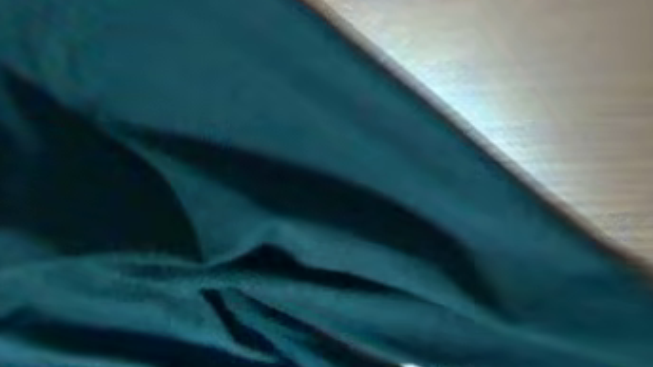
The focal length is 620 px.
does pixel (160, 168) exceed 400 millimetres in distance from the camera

No.

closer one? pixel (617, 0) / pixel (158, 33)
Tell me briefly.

Looks like pixel (617, 0).

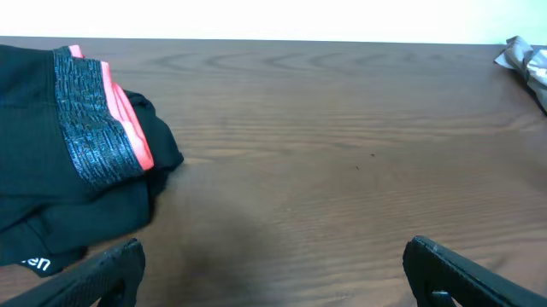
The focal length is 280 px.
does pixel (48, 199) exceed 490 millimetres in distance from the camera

No.

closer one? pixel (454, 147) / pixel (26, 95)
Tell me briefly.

Looks like pixel (26, 95).

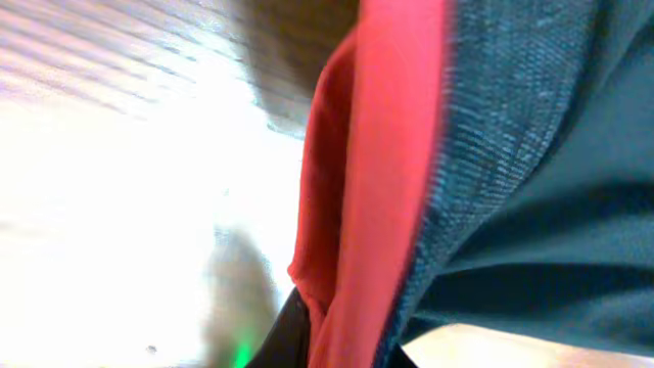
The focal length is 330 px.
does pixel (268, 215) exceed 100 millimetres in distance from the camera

Yes.

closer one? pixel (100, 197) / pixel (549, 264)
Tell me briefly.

Looks like pixel (100, 197).

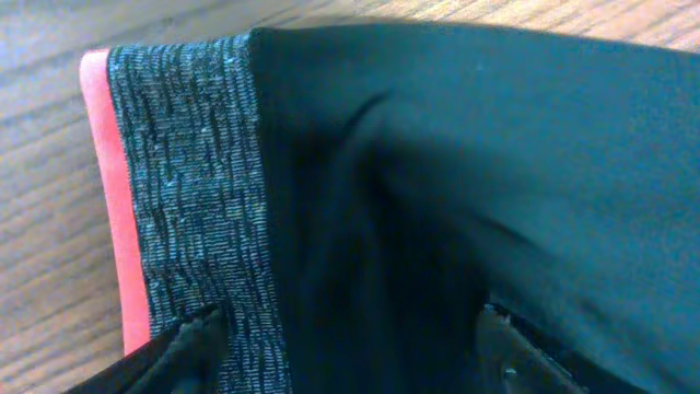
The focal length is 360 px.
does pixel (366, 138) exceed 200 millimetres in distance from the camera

No.

